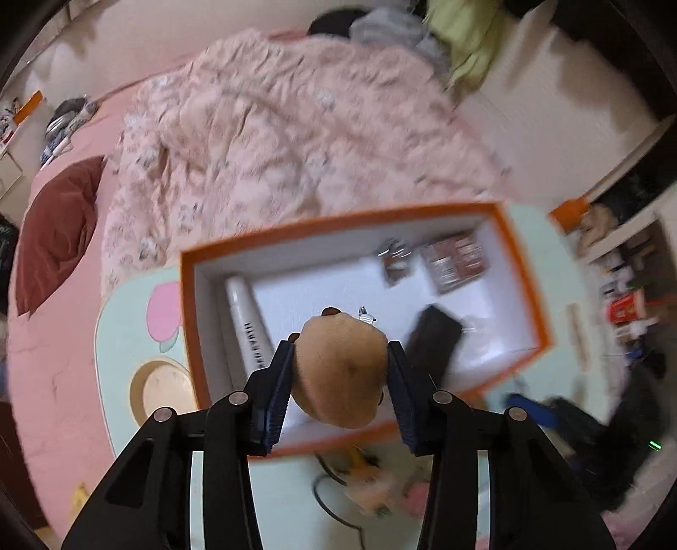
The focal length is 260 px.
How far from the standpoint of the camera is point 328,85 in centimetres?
55.0

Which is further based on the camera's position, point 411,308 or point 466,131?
point 466,131

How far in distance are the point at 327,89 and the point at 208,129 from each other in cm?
34.5

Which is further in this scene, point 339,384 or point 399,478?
point 399,478

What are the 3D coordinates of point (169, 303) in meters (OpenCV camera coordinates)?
(-0.149, 0.017, 0.195)

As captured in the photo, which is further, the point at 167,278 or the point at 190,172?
the point at 190,172

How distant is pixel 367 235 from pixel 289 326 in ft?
0.30

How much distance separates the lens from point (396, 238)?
0.649 ft

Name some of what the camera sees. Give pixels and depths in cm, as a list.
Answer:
- pink quilt [275,148]: 37.7 cm
- brown plush toy [341,372]: 10.5 cm
- orange box [339,220]: 15.8 cm
- brown packet [455,260]: 20.7 cm
- white tube [250,330]: 17.7 cm
- black block [436,339]: 17.9 cm

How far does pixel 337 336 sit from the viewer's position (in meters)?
0.12

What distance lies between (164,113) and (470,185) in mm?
777

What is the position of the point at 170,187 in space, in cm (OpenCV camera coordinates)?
(-39.2, -22.5, 49.0)

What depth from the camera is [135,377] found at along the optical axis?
0.553ft

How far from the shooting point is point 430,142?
54.8 centimetres

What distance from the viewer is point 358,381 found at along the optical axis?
10.5 centimetres

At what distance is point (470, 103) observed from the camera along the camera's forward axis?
72.3 cm

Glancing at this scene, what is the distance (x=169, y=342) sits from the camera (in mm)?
184

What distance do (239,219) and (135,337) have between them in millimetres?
197
